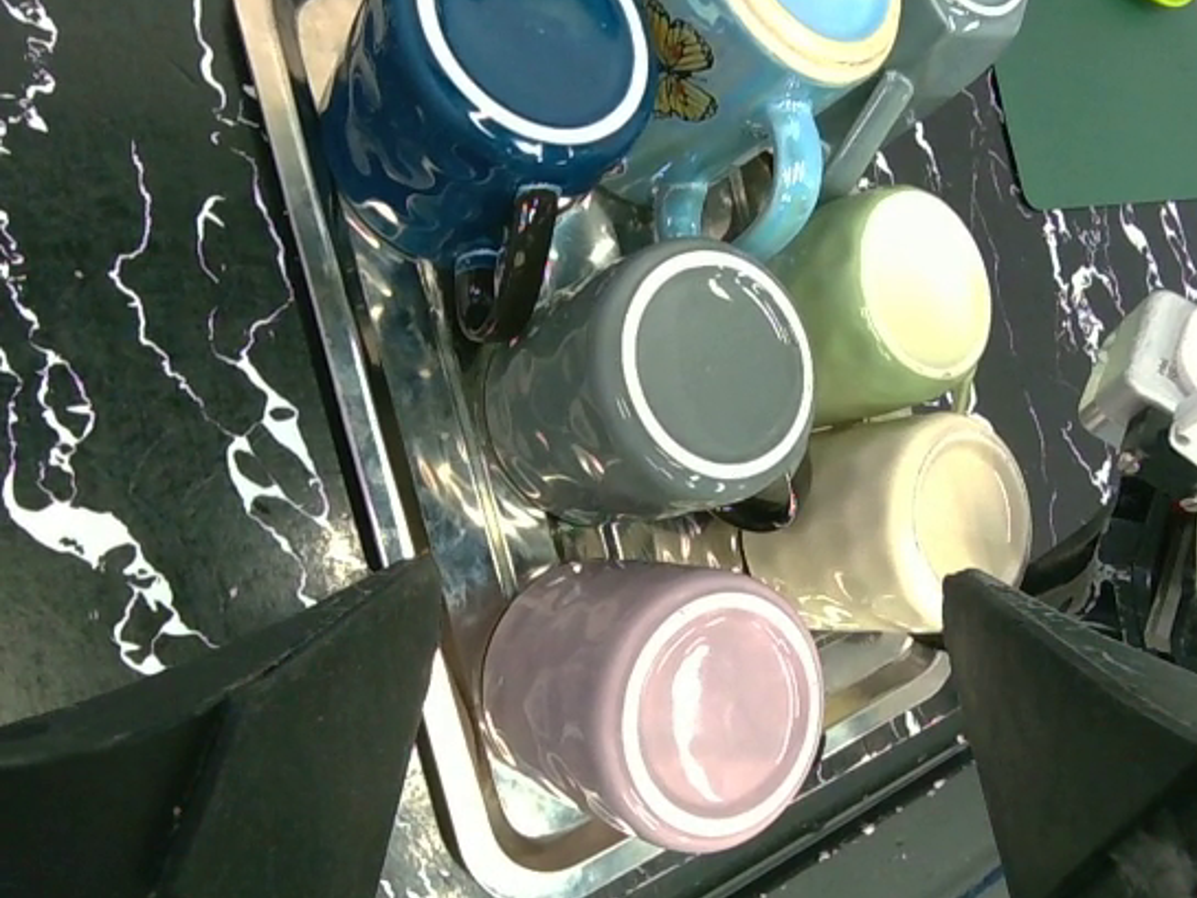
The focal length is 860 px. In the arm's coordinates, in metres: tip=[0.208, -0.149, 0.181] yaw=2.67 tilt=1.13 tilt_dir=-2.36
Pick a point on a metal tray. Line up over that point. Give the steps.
Metal tray: pixel (431, 495)
Where the gripper would land: (416, 592)
Offset right in the image ~ 0.002 m
Offset up in the image ~ 0.033 m
Image right, in the arm's axes = (cos(yaw), sin(yaw)) = (cos(2.67), sin(2.67)) = (-0.891, 0.454)
Image up, in the arm's axes = (-sin(yaw), cos(yaw)) = (-0.454, -0.891)
Move = offset right * image right + offset up * image up = 0.002 * (-0.891, 0.454) + 0.033 * (-0.454, -0.891) = (-0.017, -0.028) m
Goal = tip + move = (0.208, -0.149) + (-0.017, -0.028) = (0.191, -0.177) m
Length of the move = sqrt((-0.017)**2 + (-0.028)**2) = 0.033 m
Lined up before moving (within 0.02 m)? 0.033 >= 0.02, so no
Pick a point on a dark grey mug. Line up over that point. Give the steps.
Dark grey mug: pixel (655, 396)
Where the gripper would land: (416, 592)
Offset right in the image ~ 0.039 m
Offset up in the image ~ 0.056 m
Image right, in the arm's axes = (cos(yaw), sin(yaw)) = (cos(2.67), sin(2.67)) = (-0.891, 0.454)
Image up, in the arm's axes = (-sin(yaw), cos(yaw)) = (-0.454, -0.891)
Move = offset right * image right + offset up * image up = 0.039 * (-0.891, 0.454) + 0.056 * (-0.454, -0.891) = (-0.060, -0.032) m
Goal = tip + move = (0.208, -0.149) + (-0.060, -0.032) = (0.148, -0.181) m
Length of the move = sqrt((-0.060)**2 + (-0.032)**2) = 0.068 m
Lined up before moving (within 0.02 m)? 0.068 >= 0.02, so no
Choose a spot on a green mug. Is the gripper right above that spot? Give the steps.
Green mug: pixel (886, 282)
Where the gripper would land: (416, 592)
Offset right in the image ~ 0.130 m
Offset up in the image ~ 0.111 m
Image right, in the arm's axes = (cos(yaw), sin(yaw)) = (cos(2.67), sin(2.67)) = (-0.891, 0.454)
Image up, in the arm's axes = (-sin(yaw), cos(yaw)) = (-0.454, -0.891)
Move = offset right * image right + offset up * image up = 0.130 * (-0.891, 0.454) + 0.111 * (-0.454, -0.891) = (-0.166, -0.040) m
Goal = tip + move = (0.208, -0.149) + (-0.166, -0.040) = (0.042, -0.189) m
Length of the move = sqrt((-0.166)**2 + (-0.040)**2) = 0.171 m
Lined up (within 0.02 m)? 0.171 >= 0.02, so no
